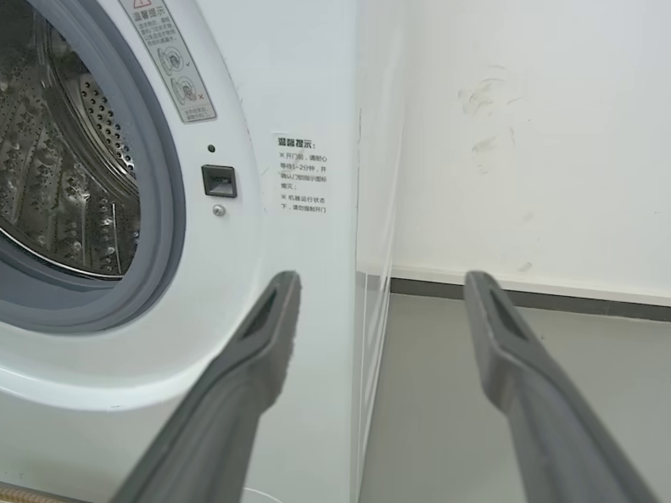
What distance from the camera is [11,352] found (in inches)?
18.19

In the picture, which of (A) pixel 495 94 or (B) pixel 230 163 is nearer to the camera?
(B) pixel 230 163

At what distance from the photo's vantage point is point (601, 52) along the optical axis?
0.704m

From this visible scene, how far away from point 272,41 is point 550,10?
68.8cm

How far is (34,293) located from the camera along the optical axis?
448mm

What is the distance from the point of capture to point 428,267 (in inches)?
38.84

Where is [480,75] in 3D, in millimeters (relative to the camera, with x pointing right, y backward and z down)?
(274, -771, -333)

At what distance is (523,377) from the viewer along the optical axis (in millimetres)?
77

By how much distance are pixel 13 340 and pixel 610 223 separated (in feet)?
3.279

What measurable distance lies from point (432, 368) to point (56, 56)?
819 millimetres

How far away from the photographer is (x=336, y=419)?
37.9 cm

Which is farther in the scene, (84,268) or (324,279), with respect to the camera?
(84,268)

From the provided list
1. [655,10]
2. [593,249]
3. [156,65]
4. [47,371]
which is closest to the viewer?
[156,65]

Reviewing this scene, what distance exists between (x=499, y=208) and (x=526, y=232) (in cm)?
8.5

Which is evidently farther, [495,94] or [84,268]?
[495,94]

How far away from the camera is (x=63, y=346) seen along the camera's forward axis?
1.437 ft

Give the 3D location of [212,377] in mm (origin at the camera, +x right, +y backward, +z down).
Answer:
(-23, -82, 24)

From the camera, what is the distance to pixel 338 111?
246mm

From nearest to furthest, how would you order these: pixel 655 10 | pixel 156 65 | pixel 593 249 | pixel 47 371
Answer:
pixel 156 65 → pixel 47 371 → pixel 655 10 → pixel 593 249

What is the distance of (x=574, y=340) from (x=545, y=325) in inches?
2.71

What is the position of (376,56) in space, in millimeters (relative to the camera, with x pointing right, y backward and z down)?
(27, -279, -130)

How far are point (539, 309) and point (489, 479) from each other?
19.28 inches

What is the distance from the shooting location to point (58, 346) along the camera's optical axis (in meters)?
0.440
